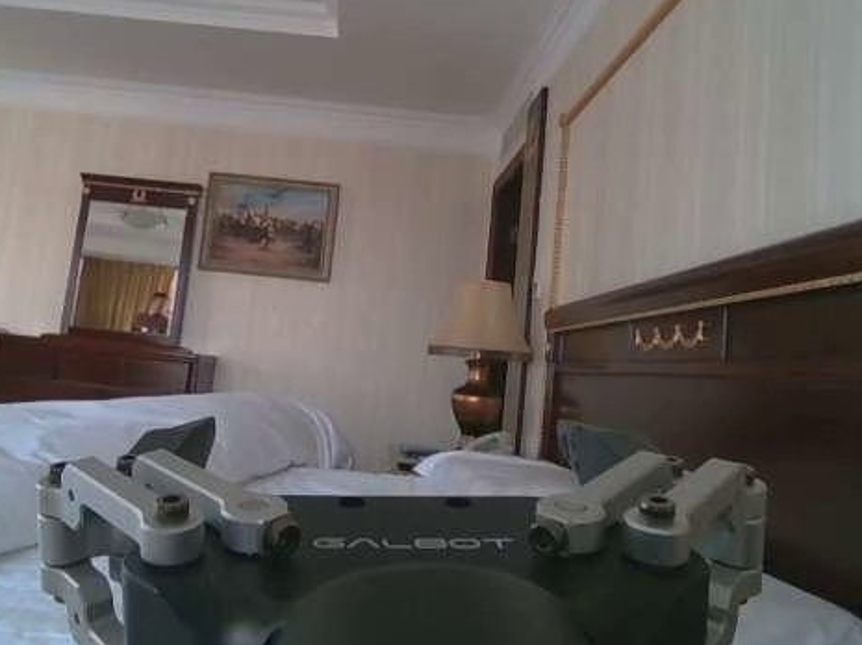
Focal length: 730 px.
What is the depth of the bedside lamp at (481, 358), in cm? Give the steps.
Real size ≈ 56.0 cm
Endpoints: (459, 286), (500, 417)
Size in pixels = √((500 − 459)² + (417 − 286)²) = 137 px
Depth = focal length × real size / size in pixels = 730 × 56.0 / 137 = 298.4 cm
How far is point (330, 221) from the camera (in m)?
4.404
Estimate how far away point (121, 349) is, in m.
3.834
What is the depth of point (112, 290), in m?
4.307
